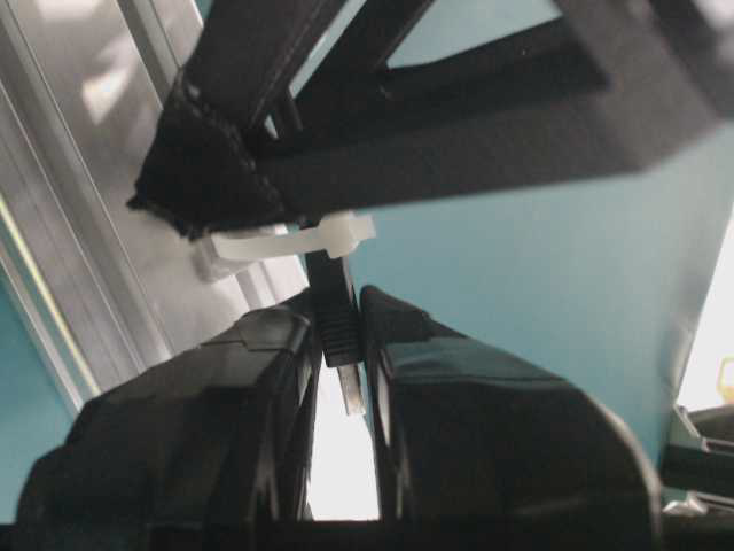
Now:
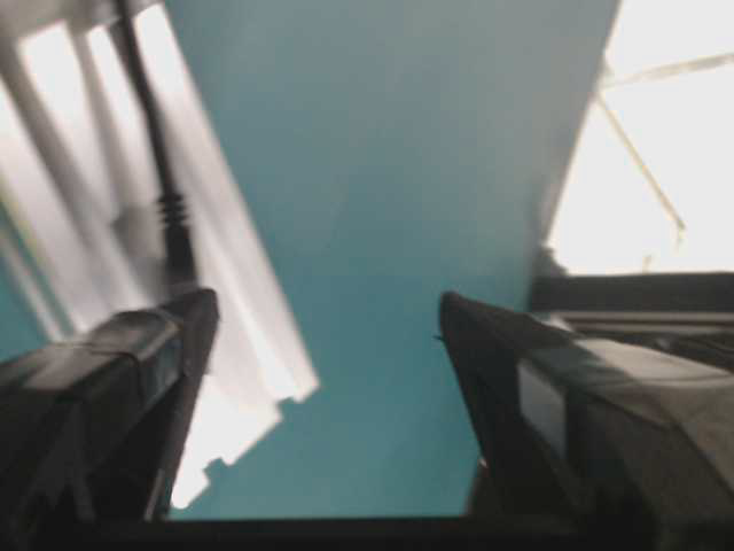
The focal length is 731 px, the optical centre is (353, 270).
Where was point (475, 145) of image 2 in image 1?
[614, 306]
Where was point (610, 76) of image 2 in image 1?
out of view
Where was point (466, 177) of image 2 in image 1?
[603, 342]
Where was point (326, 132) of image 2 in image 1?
[461, 313]
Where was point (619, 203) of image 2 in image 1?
out of view
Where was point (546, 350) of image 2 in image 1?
on the gripper
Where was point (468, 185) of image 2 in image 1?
[605, 351]
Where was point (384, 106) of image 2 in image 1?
[523, 276]
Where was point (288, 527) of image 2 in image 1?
on the gripper
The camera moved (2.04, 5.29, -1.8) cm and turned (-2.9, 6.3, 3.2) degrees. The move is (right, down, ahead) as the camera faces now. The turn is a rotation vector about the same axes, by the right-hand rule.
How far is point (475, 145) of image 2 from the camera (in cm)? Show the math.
In image 1: (614, 306)
Lens distortion: small
Corrected for the turn = (614, 306) rotated by (2.9, -6.3, -3.2) degrees = (527, 256)
Parallax in y = 256 - 145 = 111 px
Pixels from centre = 256 - 270 = -14 px
Depth = (focal length * move down - pixels from centre * move ahead) / parallax = (731 * 5.29 - (-14) * (-1.8)) / 111 = (3866.99 - 25.2) / 111 = 3841.79 / 111 = 34.6 cm
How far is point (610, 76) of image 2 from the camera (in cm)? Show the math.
In image 1: out of view, so can't triangulate
Depth by eye ≈ 43.5 cm
